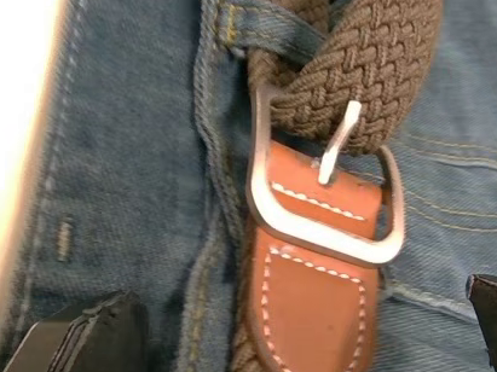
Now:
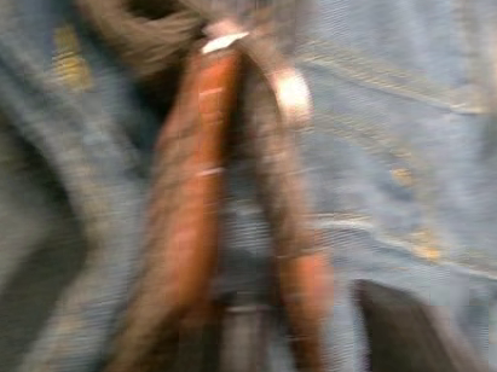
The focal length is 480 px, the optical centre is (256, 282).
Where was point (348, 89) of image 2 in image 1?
out of view
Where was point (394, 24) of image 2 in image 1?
out of view
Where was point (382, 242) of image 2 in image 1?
out of view
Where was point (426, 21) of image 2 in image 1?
out of view
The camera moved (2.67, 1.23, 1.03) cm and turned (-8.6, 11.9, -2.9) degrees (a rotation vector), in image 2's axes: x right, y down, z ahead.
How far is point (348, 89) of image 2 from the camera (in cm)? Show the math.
Same point in image 1: out of view, so can't triangulate
Estimated depth ≈ 18.5 cm
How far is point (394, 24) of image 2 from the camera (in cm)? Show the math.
Same point in image 1: out of view, so can't triangulate
Estimated depth ≈ 22.3 cm
